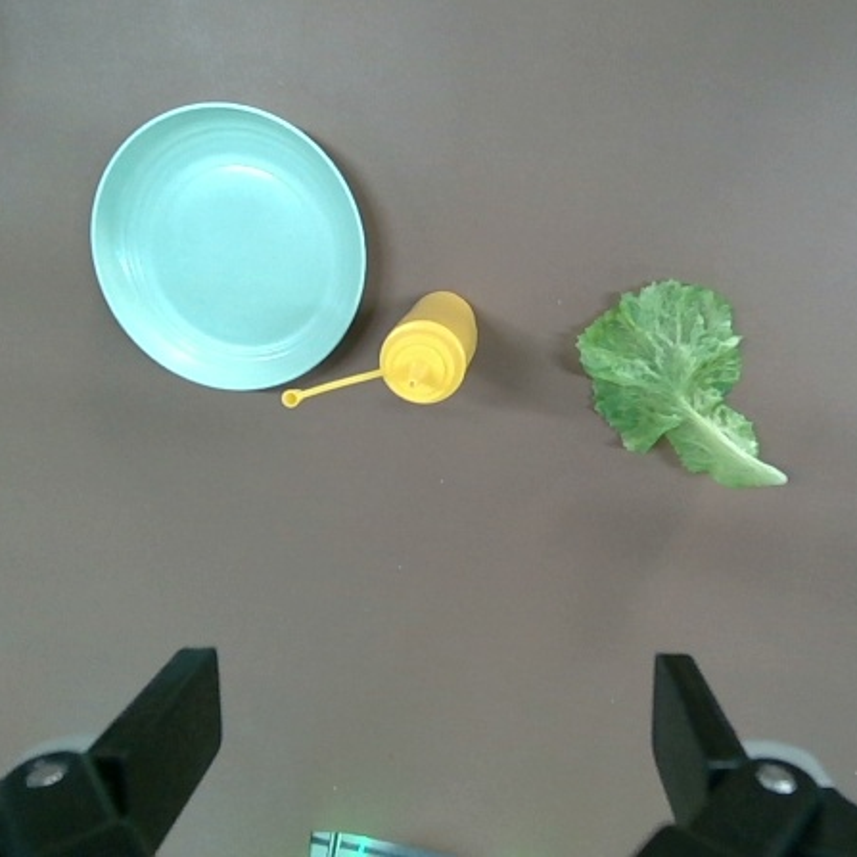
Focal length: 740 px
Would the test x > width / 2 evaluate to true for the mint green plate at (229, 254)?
No.
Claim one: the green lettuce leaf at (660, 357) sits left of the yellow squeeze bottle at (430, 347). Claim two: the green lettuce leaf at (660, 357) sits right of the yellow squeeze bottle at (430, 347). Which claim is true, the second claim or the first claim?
The second claim.
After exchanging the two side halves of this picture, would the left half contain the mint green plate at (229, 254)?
No.
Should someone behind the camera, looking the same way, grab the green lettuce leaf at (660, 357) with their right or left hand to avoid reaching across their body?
Right.
